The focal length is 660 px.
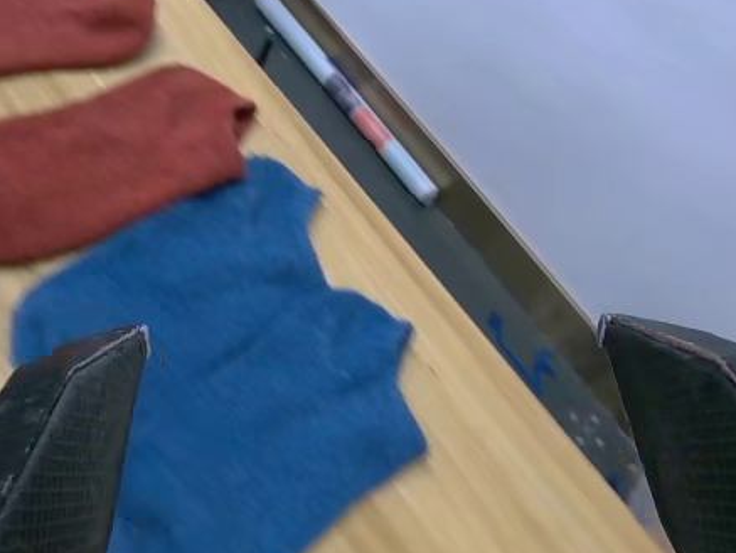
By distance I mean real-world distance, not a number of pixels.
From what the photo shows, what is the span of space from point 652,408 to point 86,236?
288 mm

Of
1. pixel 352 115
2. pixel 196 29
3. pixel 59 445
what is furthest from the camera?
pixel 352 115

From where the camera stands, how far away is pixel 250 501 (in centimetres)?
27.9

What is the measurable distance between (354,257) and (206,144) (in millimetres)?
108

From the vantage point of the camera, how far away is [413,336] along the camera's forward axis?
370 millimetres

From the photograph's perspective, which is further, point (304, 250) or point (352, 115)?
point (352, 115)

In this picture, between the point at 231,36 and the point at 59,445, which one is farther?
the point at 231,36

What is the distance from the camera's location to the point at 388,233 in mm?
405

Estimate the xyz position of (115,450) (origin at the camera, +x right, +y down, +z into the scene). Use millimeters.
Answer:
(-34, 24, 87)

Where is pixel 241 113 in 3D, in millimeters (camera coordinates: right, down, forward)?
(-79, -102, 407)

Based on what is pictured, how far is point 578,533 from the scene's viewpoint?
0.35 meters

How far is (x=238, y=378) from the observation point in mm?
309

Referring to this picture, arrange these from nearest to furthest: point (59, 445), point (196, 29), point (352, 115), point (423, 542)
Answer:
1. point (59, 445)
2. point (423, 542)
3. point (196, 29)
4. point (352, 115)

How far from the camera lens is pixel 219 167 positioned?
36.8 cm

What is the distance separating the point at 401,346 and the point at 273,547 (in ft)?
0.42

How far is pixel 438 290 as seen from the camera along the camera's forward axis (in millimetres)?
395

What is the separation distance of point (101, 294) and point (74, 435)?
0.810 ft

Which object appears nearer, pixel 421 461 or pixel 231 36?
pixel 421 461

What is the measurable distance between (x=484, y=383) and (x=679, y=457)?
0.29 m

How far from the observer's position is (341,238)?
387 mm

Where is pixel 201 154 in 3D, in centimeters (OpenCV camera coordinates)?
(-9.5, -7.0, 37.0)

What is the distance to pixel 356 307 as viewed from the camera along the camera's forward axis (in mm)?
360

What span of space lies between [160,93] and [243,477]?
235 mm
